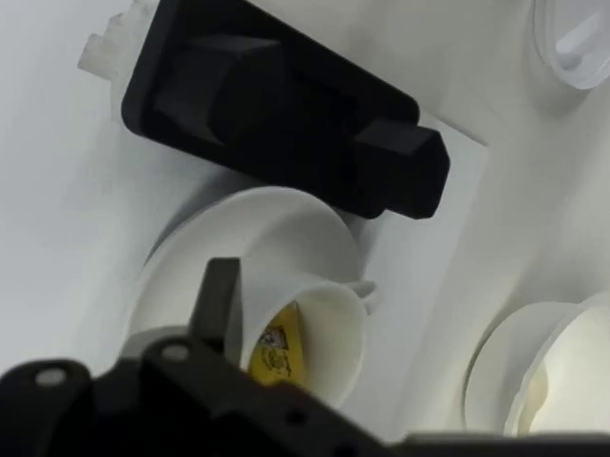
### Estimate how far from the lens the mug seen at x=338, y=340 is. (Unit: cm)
That's 28.6 centimetres.

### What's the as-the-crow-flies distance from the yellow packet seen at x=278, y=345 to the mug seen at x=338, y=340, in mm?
The distance is about 25 millimetres.

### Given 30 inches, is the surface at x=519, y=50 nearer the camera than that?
yep

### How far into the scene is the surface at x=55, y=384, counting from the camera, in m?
Around 0.106 metres.

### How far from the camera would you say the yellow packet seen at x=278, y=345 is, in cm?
I'd estimate 28.1 centimetres.

